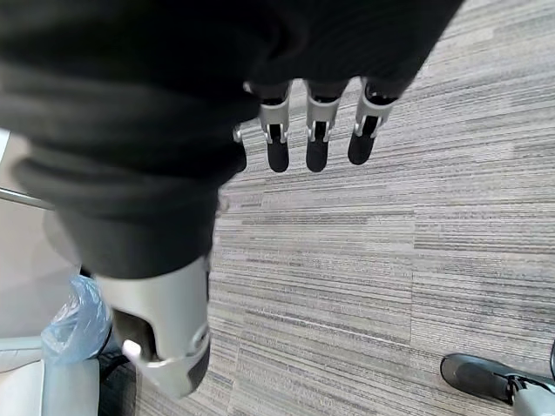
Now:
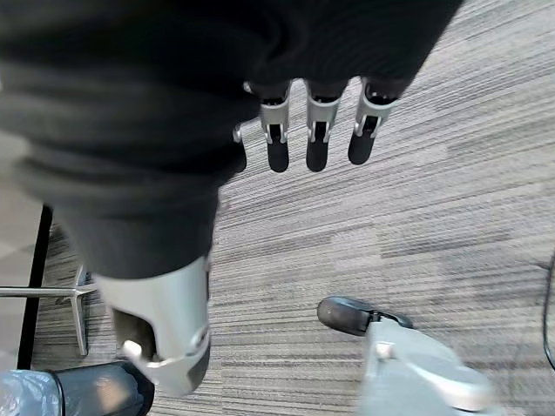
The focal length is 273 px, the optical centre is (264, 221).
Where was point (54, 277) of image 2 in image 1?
hidden
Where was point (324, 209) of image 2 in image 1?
[367, 190]
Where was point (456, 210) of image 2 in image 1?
[506, 214]
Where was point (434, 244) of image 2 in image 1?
[473, 244]
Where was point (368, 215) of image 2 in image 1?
[410, 203]
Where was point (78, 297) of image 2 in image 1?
hidden
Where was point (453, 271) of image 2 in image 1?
[486, 274]
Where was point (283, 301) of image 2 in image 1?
[308, 269]
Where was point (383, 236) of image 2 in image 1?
[421, 227]
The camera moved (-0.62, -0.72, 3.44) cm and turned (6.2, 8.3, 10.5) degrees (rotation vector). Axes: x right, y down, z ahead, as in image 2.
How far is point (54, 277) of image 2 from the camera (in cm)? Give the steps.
Same point in image 1: hidden, so can't triangulate
Depth by eye ≈ 128.1 cm
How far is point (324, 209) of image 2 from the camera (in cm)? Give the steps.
Same point in image 1: (367, 190)
Lens distortion: small
Corrected for the turn = (367, 190) rotated by (-6.2, -8.3, -10.5) degrees = (319, 206)
Disparity in x = 319 − 324 = -5 px, too small to triangulate
Depth by eye ≈ 64.8 cm
